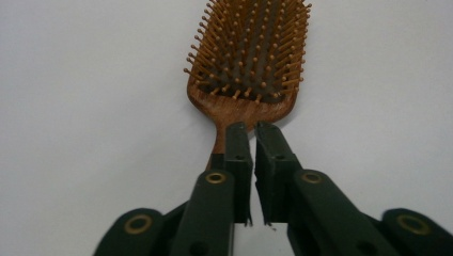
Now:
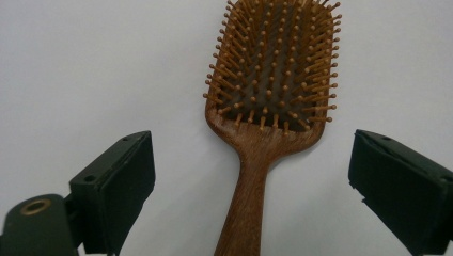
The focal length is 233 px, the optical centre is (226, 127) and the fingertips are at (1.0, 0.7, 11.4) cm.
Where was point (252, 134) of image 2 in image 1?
[228, 106]
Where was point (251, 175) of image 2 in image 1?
[226, 140]
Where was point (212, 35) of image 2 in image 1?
[195, 20]
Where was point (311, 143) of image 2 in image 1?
[282, 114]
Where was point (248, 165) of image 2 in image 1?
[223, 133]
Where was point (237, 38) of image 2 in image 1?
[215, 20]
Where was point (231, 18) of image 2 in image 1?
[212, 6]
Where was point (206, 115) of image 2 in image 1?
[188, 91]
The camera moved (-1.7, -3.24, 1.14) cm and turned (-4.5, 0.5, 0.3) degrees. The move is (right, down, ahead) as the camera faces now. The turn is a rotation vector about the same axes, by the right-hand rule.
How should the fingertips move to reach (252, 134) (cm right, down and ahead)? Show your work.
Same point in image 1: (228, 106)
Lens distortion: small
With the camera's turn undone = (228, 106) rotated by (4.5, -0.5, -0.3) degrees = (226, 87)
Parallax in y = 87 - 134 = -47 px
Pixels from centre = 87 - 127 = -40 px
Depth = (focal length * move down - pixels from centre * move ahead) / parallax = (233 * (-3.24) - (-40) * 1.14) / (-47) = (-754.92 - (-45.6)) / (-47) = -709.32 / (-47) = 15.1 cm
Right of the camera = (x - centre x) * depth / focal length = (252 - 226) * 15.1 / 233 = 1.7 cm
Down from the camera = (y - centre y) * depth / focal length = (134 - 127) * 15.1 / 233 = 0.5 cm
Offset = (right, down, depth) - fingertips = (1.7, 0.5, 15.1) - (1.0, 0.7, 11.4) = (0.7, -0.2, 3.7) cm
Between the fingers? no
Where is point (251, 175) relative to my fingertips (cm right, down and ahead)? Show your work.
Same point in image 1: (226, 140)
Lens distortion: small
With the camera's turn undone = (226, 140) rotated by (4.5, -0.5, -0.3) degrees = (224, 122)
Parallax in y = 122 - 175 = -53 px
Pixels from centre = 122 - 127 = -5 px
Depth = (focal length * move down - pixels from centre * move ahead) / parallax = (233 * (-3.24) - (-5) * 1.14) / (-53) = (-754.92 - (-5.7)) / (-53) = -749.22 / (-53) = 14.1 cm
Right of the camera = (x - centre x) * depth / focal length = (251 - 226) * 14.1 / 233 = 1.5 cm
Down from the camera = (y - centre y) * depth / focal length = (175 - 127) * 14.1 / 233 = 2.9 cm
Offset = (right, down, depth) - fingertips = (1.5, 2.9, 14.1) - (1.0, 0.7, 11.4) = (0.5, 2.2, 2.7) cm
Between the fingers? no
